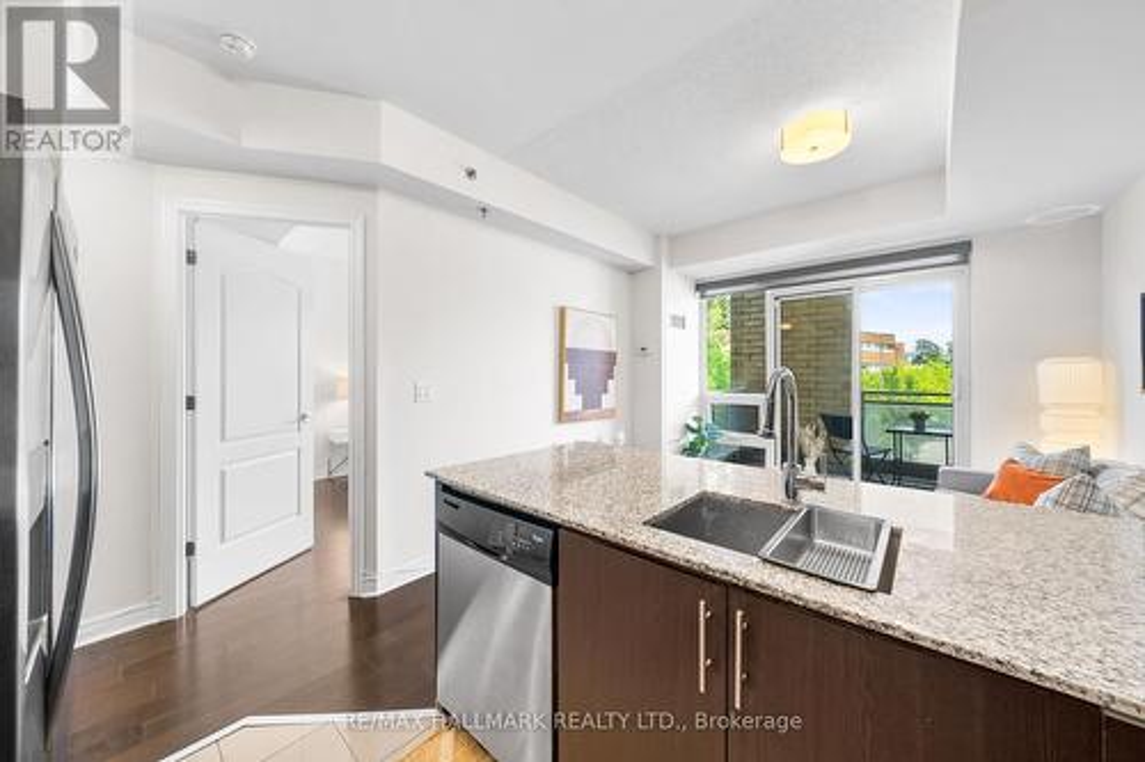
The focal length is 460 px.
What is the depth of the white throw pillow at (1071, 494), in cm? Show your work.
Opposite edges: (1037, 500), (1117, 510)
Real size ≈ 28.8 cm
Apparent size = sqrt((1117 - 1037)^2 + (510 - 500)^2) = 81 px
Depth = focal length * real size / apparent size = 460 * 28.8 / 81 = 163.6 cm
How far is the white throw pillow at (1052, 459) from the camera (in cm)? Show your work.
Opposite edges: (1013, 457), (1092, 460)
Real size ≈ 39.2 cm
Apparent size = sqrt((1092 - 1013)^2 + (460 - 457)^2) = 79 px
Depth = focal length * real size / apparent size = 460 * 39.2 / 79 = 228.3 cm
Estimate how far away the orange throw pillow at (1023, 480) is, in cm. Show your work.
Opposite edges: (1000, 465), (1057, 484)
Real size ≈ 29.1 cm
Apparent size = sqrt((1057 - 1000)^2 + (484 - 465)^2) = 60 px
Depth = focal length * real size / apparent size = 460 * 29.1 / 60 = 223.1 cm
